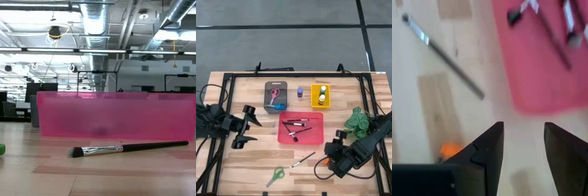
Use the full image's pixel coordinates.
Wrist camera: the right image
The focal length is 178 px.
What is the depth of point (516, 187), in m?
0.232
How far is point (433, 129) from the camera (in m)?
0.222
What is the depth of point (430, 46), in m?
0.238
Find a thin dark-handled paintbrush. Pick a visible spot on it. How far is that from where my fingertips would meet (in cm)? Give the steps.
Where the fingertips would meet: pixel (525, 129), depth ≈ 10.9 cm
Thin dark-handled paintbrush: pixel (442, 54), depth ≈ 23.9 cm
Ahead = object depth − fingertip depth = 23.9 − 10.9 = 13.0 cm
Right of the fingertips ≈ -9.9 cm
Down from the fingertips ≈ -7.8 cm
Total distance = √(ahead² + right² + down²) = √(13.0² + (-9.9)² + (-7.8)²) = 18.1 cm
